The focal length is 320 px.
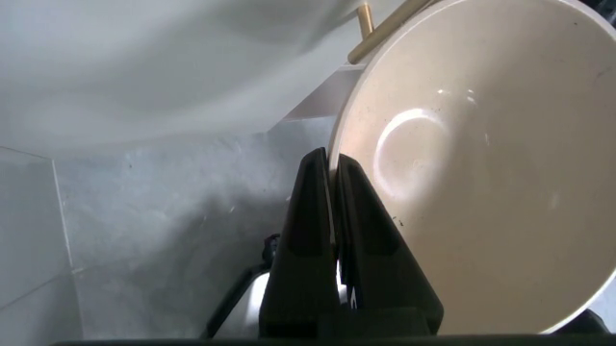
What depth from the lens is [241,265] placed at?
0.758 metres

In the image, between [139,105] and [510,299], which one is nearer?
[510,299]

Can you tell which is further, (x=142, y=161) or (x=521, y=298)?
(x=142, y=161)

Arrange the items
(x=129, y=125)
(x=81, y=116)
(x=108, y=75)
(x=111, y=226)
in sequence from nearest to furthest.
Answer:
1. (x=108, y=75)
2. (x=81, y=116)
3. (x=129, y=125)
4. (x=111, y=226)

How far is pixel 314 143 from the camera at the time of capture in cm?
84.1

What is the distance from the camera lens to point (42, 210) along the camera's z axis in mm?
564

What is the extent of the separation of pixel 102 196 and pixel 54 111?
1.348 ft

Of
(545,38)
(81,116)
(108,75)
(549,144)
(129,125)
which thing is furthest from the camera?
(129,125)

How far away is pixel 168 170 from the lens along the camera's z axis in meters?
0.707

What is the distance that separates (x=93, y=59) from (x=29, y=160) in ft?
1.365

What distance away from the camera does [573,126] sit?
0.149 meters

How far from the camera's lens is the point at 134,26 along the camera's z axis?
0.617 feet

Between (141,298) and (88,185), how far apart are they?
26.8 cm

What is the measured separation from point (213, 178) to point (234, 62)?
0.496 metres

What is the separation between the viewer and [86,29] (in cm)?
18.1

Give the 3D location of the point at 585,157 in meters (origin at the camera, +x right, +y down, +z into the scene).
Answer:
(0.133, -0.010, 0.147)

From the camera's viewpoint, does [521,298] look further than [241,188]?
No

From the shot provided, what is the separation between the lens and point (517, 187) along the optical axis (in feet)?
0.544

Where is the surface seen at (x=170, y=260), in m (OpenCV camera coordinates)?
(-0.304, 0.188, 0.704)

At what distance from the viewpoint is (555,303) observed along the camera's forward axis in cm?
13.5

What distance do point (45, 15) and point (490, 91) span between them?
232 mm

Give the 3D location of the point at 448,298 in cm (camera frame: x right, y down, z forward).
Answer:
(6.8, 5.8, 15.0)

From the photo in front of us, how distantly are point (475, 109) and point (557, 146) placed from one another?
0.140 feet
